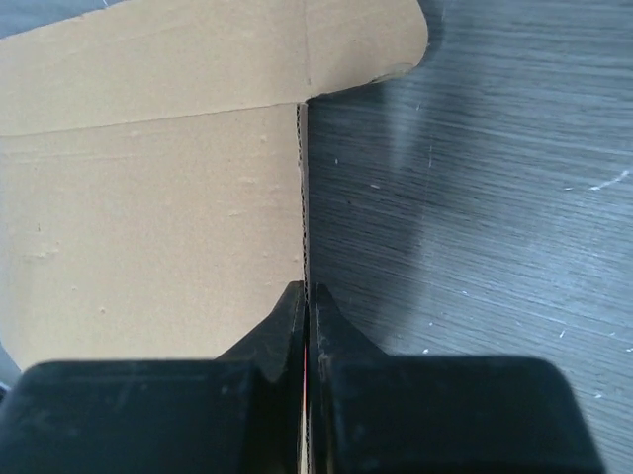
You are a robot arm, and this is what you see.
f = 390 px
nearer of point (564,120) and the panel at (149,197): point (564,120)
